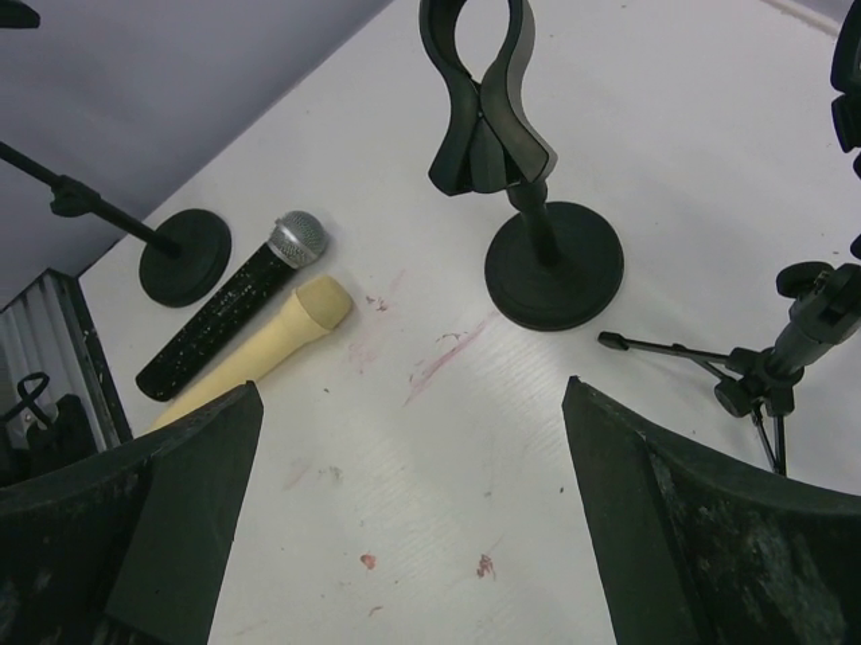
Question: Which of right or left would make the claim 'the cream microphone at pixel (318, 305) isn't on the gripper's ___' the truth, judging by the camera view?
Answer: right

Question: Compared with the right side of the image, does the left side show less or more of the tripod stand at pixel (826, 292)?
Answer: less

